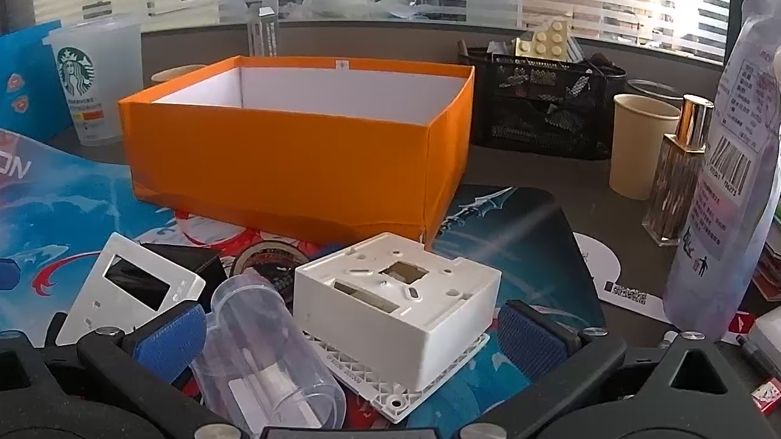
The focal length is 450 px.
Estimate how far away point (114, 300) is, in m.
0.235
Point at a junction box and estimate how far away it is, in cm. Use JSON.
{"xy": [396, 297], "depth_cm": 21.2}
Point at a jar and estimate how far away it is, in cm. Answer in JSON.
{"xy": [269, 358], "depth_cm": 18.5}
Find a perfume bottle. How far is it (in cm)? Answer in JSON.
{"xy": [680, 170], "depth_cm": 29.5}
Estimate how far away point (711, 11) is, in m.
0.432
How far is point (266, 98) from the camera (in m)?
0.533
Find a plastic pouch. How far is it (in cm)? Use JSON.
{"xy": [729, 207], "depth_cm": 18.6}
